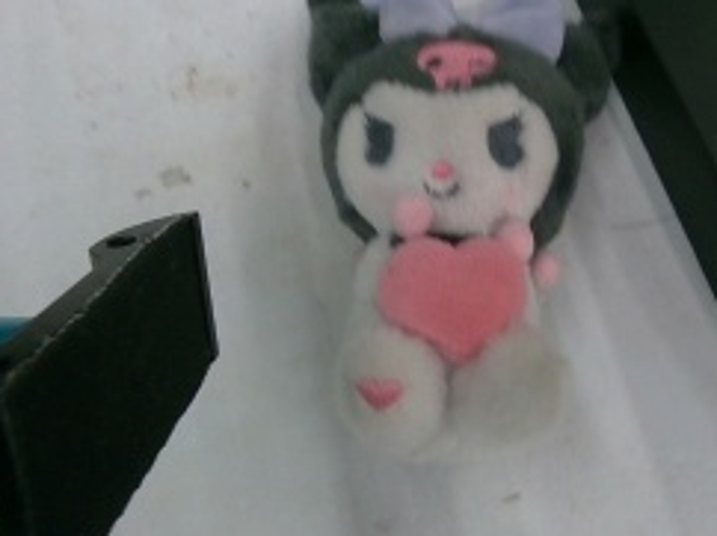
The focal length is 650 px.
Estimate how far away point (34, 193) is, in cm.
18.2
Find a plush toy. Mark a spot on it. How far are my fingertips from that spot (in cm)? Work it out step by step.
Where the fingertips would meet: at (498, 247), depth ≈ 11.2 cm
Plush toy: at (457, 96), depth ≈ 14.3 cm
Ahead = object depth - fingertip depth = 14.3 - 11.2 = 3.1 cm
Right of the fingertips ≈ -0.6 cm
Down from the fingertips ≈ -3.2 cm
Total distance = √(ahead² + right² + down²) = √(3.1² + (-0.6)² + (-3.2)²) = 4.5 cm
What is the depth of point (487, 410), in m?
0.12
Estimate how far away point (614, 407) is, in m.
0.17
